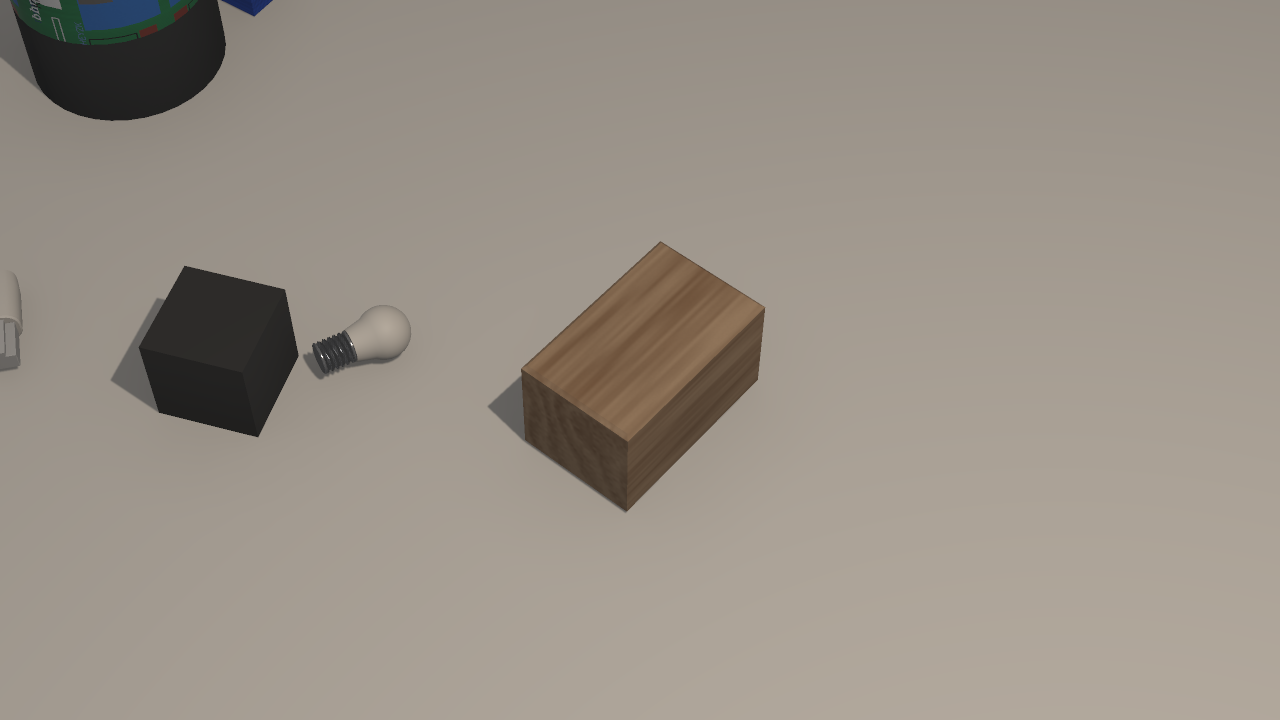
How far away does the cube seen at (220, 351) sit from the point where this was shot?
a: 286.6 cm
b: 606.0 cm
c: 135.5 cm
d: 64.1 cm
d

Is the gap between the camera and the block seen at (642, 374) smaller than 130 cm?
a: No
b: Yes
b

Looking at this photo, what's the depth of the spot at (1181, 27)?
a: 79.5 cm
b: 44.1 cm
c: 24.4 cm
d: 13.5 cm
a

Please tell me the depth of the spot at (647, 666) as seen from the camera.
a: 40.3 cm
b: 93.3 cm
c: 61.3 cm
c

Tell me the distance between the bulb seen at (366, 339) and the cube seen at (220, 351).
a: 9.7 cm
b: 3.0 cm
c: 5.4 cm
c

What is the distance between the block seen at (642, 374) and the spot at (1181, 27), measured point to point?
a: 21.5 cm
b: 30.9 cm
c: 44.5 cm
b

